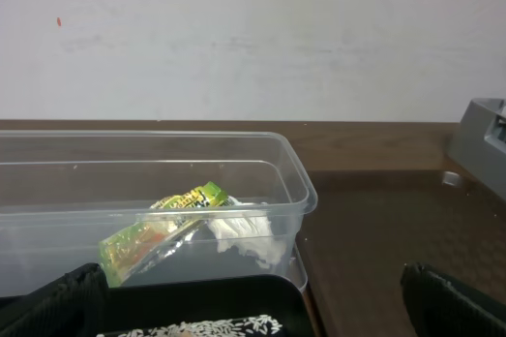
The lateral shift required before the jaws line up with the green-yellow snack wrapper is 94 mm left.
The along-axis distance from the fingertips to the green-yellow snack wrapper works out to 117 mm.
